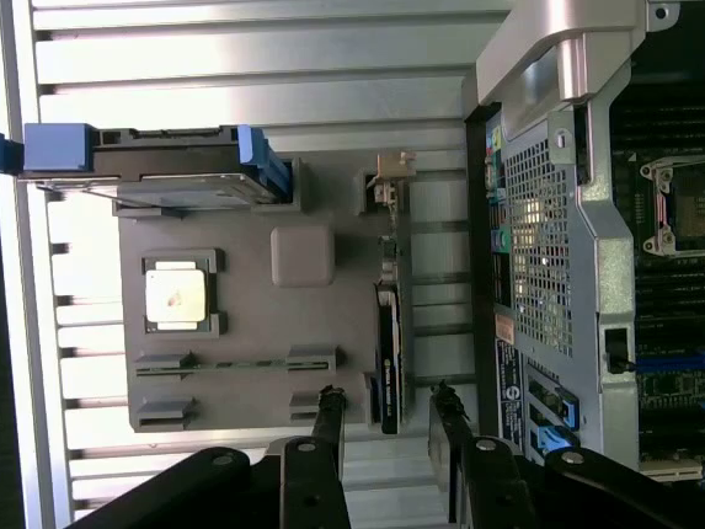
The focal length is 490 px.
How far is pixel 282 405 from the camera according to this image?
36.9 centimetres

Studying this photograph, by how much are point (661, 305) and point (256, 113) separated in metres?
0.34

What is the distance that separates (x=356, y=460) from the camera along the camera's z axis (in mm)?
379

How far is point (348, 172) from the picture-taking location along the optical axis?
0.36m

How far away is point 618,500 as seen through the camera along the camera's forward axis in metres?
0.09

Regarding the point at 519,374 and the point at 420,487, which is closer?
the point at 519,374

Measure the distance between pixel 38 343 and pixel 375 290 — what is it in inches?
10.73

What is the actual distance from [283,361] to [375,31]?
258 millimetres

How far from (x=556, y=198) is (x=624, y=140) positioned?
158 mm

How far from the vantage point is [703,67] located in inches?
12.18

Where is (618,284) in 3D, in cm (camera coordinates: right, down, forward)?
(11.4, 0.9, 20.3)

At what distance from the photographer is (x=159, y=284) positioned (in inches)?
13.76

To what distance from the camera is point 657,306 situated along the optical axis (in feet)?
1.16

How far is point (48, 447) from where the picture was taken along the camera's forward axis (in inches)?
15.03

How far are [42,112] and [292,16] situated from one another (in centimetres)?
20.3

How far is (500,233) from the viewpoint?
1.090 ft

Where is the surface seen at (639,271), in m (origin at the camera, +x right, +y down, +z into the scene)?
(0.214, 0.005, 0.352)

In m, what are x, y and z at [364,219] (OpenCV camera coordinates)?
(0.009, -0.034, 0.365)

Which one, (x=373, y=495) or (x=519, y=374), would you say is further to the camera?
(x=373, y=495)

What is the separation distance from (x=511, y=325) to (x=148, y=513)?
0.28m
